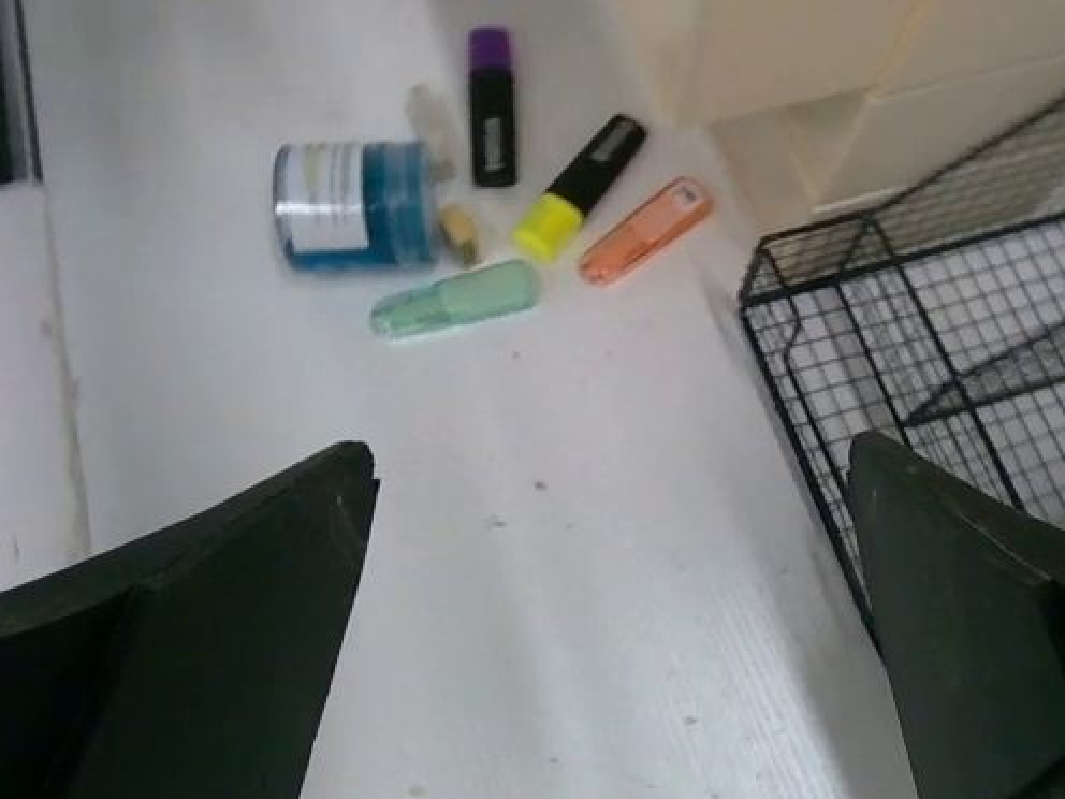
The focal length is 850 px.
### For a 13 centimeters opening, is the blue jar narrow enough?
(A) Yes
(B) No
A

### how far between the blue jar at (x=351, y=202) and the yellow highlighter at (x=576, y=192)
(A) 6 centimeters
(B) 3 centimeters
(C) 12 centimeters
C

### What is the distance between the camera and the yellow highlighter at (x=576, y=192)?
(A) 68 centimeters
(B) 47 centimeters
B

